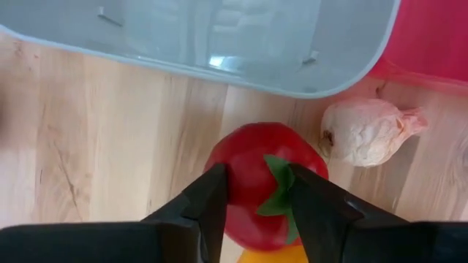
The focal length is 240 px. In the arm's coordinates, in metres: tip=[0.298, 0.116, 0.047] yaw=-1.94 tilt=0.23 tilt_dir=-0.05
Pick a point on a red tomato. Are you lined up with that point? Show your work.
Red tomato: at (260, 139)
Where the gripper would land: (258, 175)
Error right in the picture: about 0.001 m
Error up in the picture: about 0.017 m
Picture right, in the arm's axes = (cos(yaw), sin(yaw)) = (cos(-1.94), sin(-1.94)) = (-0.361, -0.933)
Picture up, in the arm's axes = (-sin(yaw), cos(yaw)) = (0.933, -0.361)
Move = error right * picture right + error up * picture up = 0.001 * (-0.361, -0.933) + 0.017 * (0.933, -0.361) = (0.016, -0.007) m
Goal = tip + move = (0.298, 0.116) + (0.016, -0.007) = (0.314, 0.109) m
Length of the move = sqrt(0.016^2 + (-0.007)^2) = 0.017 m
Lined up (within 0.02 m)? 0.017 < 0.02, so yes
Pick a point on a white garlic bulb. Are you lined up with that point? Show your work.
White garlic bulb: at (366, 128)
Where the gripper would land: (258, 175)
Error right in the picture: about 0.054 m
Error up in the picture: about 0.020 m
Picture right, in the arm's axes = (cos(yaw), sin(yaw)) = (cos(-1.94), sin(-1.94)) = (-0.361, -0.933)
Picture up, in the arm's axes = (-sin(yaw), cos(yaw)) = (0.933, -0.361)
Move = error right * picture right + error up * picture up = 0.054 * (-0.361, -0.933) + 0.020 * (0.933, -0.361) = (-0.001, -0.058) m
Goal = tip + move = (0.298, 0.116) + (-0.001, -0.058) = (0.297, 0.058) m
Length of the move = sqrt((-0.001)^2 + (-0.058)^2) = 0.058 m
Lined up (within 0.02 m)? 0.058 >= 0.02, so no
